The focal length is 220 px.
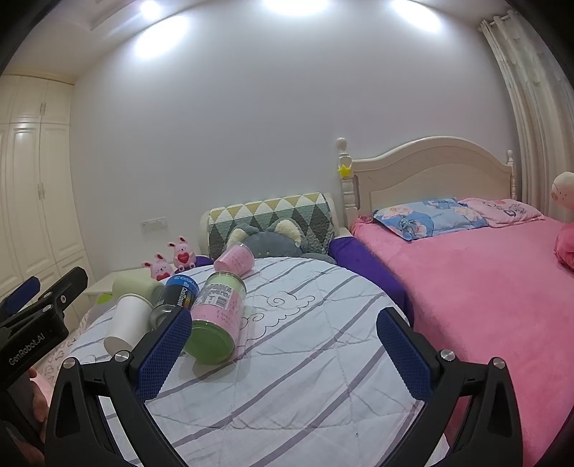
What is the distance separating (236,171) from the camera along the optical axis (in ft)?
4.031

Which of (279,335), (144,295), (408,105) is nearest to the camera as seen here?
(279,335)

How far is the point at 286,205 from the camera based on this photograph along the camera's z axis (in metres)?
1.161

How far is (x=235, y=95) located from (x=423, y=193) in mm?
1317

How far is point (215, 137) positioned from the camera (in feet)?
3.815

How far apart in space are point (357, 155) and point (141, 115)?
57.68 inches

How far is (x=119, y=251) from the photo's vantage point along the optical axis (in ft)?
4.676

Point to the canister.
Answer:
(217, 319)

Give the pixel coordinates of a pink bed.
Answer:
[484,287]

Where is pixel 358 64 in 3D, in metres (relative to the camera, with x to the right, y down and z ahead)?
(0.474, -1.142, 0.979)

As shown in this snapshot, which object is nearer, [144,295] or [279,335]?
[279,335]

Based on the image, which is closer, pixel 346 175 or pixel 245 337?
pixel 245 337

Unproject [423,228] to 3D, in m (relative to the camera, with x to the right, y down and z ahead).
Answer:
(0.657, -0.083, 0.889)

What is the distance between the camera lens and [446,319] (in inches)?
15.65

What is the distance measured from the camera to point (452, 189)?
3.845 ft

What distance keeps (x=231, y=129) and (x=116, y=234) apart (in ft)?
3.883

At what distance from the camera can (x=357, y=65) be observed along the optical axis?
0.983m

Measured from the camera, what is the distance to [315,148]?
117.2 centimetres

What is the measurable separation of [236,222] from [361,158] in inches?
31.88
